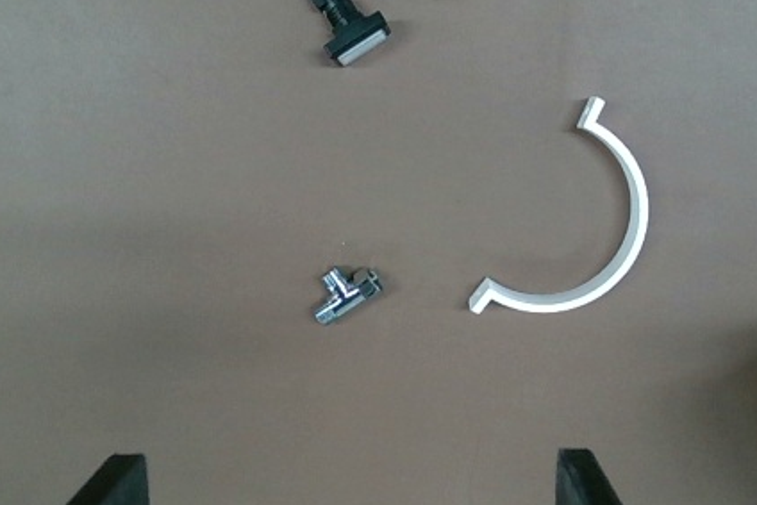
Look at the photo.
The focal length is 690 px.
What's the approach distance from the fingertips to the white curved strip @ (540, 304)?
~388 mm
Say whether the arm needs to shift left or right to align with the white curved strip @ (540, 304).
right
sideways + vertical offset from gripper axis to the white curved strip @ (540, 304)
right by 122 mm / down by 51 mm
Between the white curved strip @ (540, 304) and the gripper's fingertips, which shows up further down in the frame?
the gripper's fingertips
